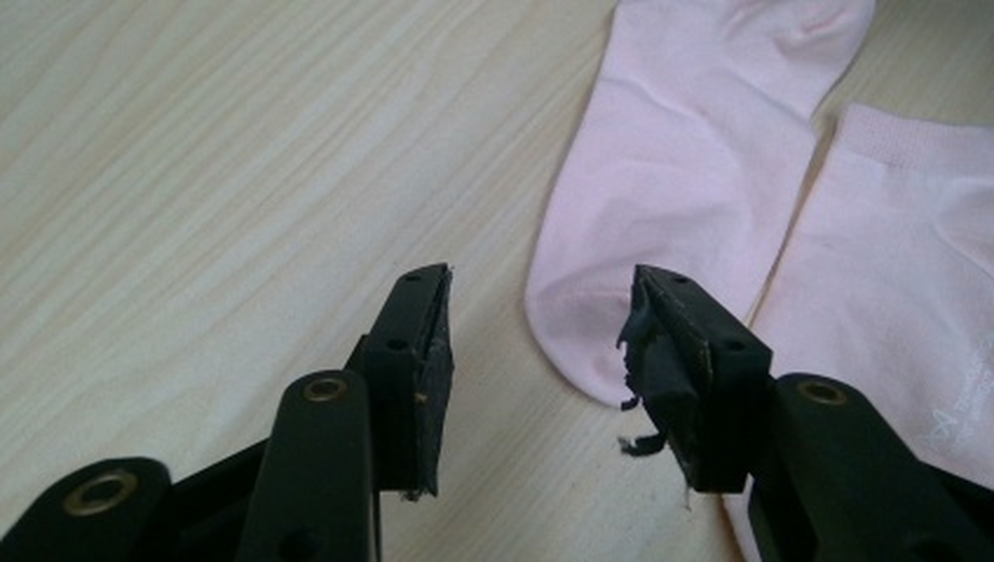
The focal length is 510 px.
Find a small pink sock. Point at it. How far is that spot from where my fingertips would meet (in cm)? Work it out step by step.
Where the fingertips would meet: at (540, 315), depth ≈ 11.4 cm
Small pink sock: at (681, 176), depth ≈ 18.4 cm
Forward = object depth - fingertip depth = 18.4 - 11.4 = 7.0 cm
Right of the fingertips ≈ 5.7 cm
Down from the fingertips ≈ -4.5 cm
Distance = √(forward² + right² + down²) = √(7.0² + 5.7² + (-4.5)²) = 10.1 cm
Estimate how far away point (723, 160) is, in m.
0.186
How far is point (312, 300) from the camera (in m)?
0.166
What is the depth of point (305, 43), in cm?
18.9
